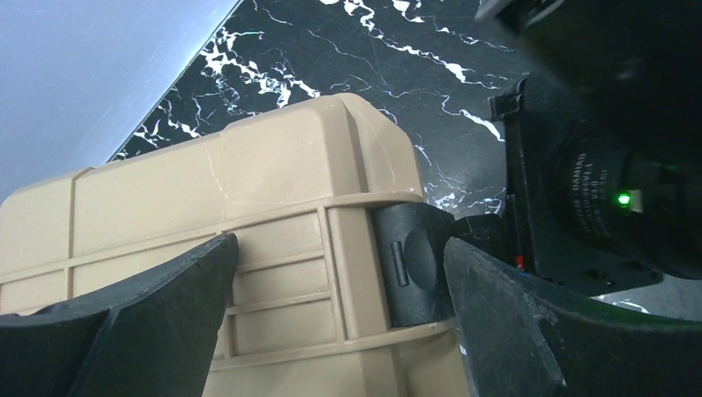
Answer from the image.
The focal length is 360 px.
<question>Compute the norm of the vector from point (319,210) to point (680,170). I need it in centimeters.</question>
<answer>11.2 cm</answer>
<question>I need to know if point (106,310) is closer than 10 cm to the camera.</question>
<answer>yes</answer>
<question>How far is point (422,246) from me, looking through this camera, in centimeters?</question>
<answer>14.7 cm</answer>
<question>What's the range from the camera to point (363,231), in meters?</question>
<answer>0.148 m</answer>
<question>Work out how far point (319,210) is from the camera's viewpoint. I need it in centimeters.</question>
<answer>14.4 cm</answer>
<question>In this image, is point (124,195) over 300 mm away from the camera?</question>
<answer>no</answer>
